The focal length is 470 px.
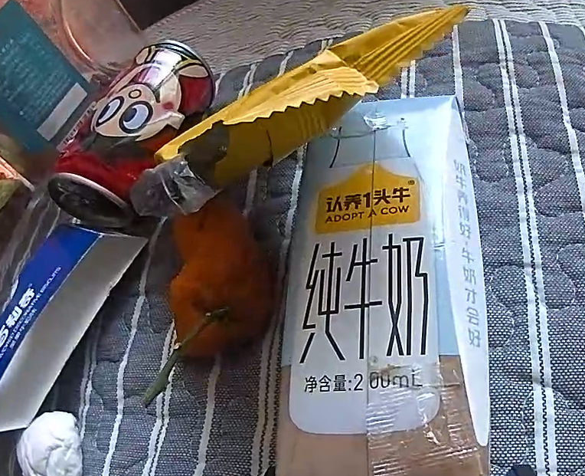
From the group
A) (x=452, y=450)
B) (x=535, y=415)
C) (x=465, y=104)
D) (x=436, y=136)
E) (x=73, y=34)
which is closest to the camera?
(x=452, y=450)

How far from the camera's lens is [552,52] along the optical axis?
0.590 ft

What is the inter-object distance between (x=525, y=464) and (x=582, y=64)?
17.2 cm

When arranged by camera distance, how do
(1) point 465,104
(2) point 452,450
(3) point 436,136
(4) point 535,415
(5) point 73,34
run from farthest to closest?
1. (5) point 73,34
2. (1) point 465,104
3. (3) point 436,136
4. (4) point 535,415
5. (2) point 452,450

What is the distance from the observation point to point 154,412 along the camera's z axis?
0.518 ft

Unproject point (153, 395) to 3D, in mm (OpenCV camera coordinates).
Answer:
(-53, 54, 162)

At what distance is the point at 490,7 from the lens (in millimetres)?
216

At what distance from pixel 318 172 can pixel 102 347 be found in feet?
0.381

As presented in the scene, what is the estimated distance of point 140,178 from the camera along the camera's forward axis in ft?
0.613

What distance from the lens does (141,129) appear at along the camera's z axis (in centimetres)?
19.5

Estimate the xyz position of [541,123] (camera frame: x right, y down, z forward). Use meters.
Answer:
(0.093, -0.050, 0.164)

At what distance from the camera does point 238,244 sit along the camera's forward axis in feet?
0.524

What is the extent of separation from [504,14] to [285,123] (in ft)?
0.577

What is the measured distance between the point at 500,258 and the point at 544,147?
2.14 inches

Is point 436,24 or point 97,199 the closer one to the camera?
point 436,24

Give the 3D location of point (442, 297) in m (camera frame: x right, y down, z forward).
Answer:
(0.033, 0.013, 0.101)

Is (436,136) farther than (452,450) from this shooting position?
Yes

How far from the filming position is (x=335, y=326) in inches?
4.19

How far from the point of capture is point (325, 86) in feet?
0.304

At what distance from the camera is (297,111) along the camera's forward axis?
9.7cm

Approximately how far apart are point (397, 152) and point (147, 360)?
0.381ft

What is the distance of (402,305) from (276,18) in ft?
0.789

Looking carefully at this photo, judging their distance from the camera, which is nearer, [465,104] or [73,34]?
[465,104]
